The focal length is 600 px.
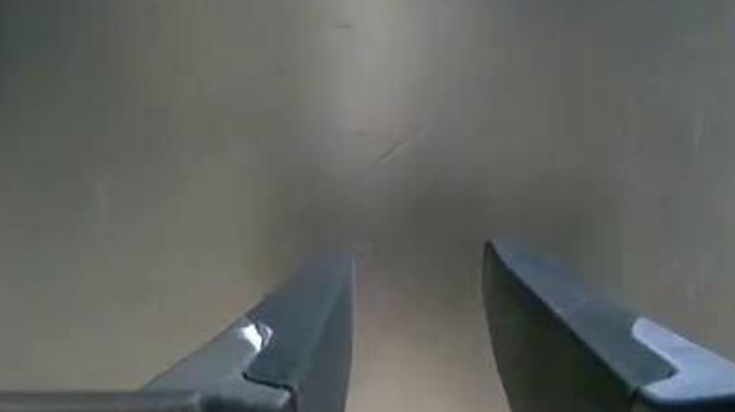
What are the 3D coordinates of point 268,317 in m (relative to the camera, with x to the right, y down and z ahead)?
(-0.012, 0.014, 0.075)

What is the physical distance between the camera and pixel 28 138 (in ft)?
0.641

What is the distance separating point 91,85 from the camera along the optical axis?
194 millimetres

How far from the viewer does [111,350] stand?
193mm

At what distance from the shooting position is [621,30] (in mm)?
180

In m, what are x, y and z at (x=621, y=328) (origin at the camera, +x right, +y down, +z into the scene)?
(0.030, 0.015, 0.071)

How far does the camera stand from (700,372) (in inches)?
2.42

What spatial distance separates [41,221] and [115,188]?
0.027 meters

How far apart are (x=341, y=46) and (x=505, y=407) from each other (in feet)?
0.399

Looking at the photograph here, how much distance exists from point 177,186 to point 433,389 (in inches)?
4.00

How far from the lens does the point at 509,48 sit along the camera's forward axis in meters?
0.183

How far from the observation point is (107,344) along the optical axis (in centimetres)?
19.3

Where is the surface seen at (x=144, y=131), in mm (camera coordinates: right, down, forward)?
(-71, -24, 192)

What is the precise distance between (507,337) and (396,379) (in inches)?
3.89

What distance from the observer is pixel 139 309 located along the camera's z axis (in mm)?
192

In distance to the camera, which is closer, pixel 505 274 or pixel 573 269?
pixel 505 274

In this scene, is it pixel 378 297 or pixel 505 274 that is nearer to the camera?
pixel 505 274

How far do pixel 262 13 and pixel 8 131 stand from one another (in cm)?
9.2

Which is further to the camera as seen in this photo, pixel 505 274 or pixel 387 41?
pixel 387 41

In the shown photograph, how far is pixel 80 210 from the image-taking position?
19.4 centimetres

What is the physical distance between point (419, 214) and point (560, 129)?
51mm
